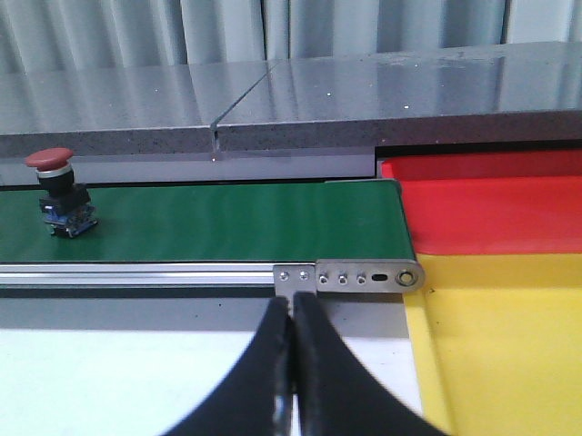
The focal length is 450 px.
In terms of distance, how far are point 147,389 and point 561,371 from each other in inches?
11.64

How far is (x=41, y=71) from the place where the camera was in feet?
4.217

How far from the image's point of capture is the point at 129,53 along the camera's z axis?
123.7cm

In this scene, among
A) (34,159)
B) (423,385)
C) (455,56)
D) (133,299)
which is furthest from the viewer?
(455,56)

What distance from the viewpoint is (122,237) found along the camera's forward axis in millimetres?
404

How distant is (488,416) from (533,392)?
0.125ft

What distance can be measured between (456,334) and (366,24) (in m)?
0.957

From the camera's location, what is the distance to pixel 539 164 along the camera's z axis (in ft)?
1.940

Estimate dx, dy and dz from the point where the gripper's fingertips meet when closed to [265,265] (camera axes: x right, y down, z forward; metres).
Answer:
(-0.021, 0.014, 0.232)

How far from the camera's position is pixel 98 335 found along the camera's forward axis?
1.291ft

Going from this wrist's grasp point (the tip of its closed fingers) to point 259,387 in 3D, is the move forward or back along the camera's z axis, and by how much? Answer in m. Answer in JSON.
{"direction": "back", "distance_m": 0.044}

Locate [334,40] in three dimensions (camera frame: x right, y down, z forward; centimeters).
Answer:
(12.0, -43.5, 117.1)

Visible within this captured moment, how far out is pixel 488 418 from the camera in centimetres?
28.7

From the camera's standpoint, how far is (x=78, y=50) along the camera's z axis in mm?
1248

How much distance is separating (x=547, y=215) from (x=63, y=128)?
2.158 ft

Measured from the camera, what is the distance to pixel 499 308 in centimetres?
37.5

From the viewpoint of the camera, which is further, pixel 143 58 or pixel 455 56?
pixel 143 58

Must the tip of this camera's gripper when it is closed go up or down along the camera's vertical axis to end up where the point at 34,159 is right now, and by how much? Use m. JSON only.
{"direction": "up", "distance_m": 0.073}

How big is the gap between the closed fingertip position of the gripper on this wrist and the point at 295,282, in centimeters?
23.3

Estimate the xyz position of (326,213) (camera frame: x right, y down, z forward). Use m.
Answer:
(0.036, 0.006, 0.411)

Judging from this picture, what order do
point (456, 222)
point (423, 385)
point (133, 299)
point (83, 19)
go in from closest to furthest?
point (423, 385) → point (133, 299) → point (456, 222) → point (83, 19)

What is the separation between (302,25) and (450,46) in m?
0.383

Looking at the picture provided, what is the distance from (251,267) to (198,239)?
65mm

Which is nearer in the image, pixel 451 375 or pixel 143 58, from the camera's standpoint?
pixel 451 375

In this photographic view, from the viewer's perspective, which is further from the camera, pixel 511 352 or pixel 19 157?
pixel 19 157

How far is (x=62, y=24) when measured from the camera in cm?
124.2

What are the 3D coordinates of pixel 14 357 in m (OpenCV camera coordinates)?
(-0.230, 0.126, 0.378)
